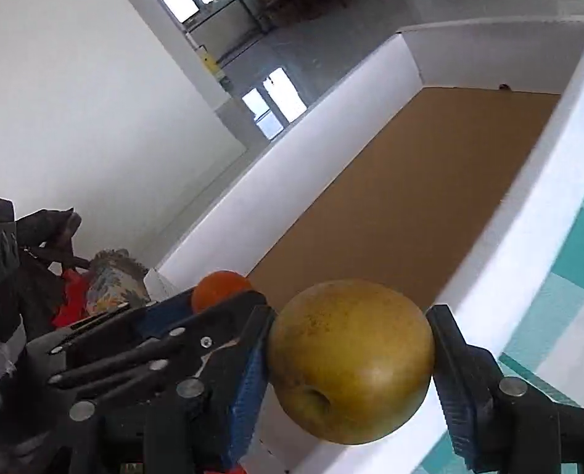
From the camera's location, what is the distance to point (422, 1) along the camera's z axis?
247.2 centimetres

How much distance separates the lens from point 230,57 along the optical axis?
4.755 m

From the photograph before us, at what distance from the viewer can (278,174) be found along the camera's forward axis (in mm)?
444

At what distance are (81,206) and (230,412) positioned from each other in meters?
2.059

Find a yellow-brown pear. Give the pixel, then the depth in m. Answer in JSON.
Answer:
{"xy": [351, 358], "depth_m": 0.093}

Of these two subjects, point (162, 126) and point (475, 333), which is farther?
point (162, 126)

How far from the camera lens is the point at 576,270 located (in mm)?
237

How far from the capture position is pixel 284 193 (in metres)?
0.453

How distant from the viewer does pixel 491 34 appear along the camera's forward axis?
33.6cm

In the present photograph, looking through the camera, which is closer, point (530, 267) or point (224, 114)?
point (530, 267)

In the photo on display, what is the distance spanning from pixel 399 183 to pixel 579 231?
0.214 m

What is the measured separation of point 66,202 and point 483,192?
6.491ft

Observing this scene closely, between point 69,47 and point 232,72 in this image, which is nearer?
point 69,47

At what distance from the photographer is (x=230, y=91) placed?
11.398 feet

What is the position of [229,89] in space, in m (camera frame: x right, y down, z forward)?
(-0.667, -1.469, 3.593)

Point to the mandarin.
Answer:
(219,288)

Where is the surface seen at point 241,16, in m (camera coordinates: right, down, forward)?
(-0.824, -3.107, 4.757)

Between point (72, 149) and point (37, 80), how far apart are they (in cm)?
40.8

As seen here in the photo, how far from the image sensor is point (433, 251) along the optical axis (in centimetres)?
33.5
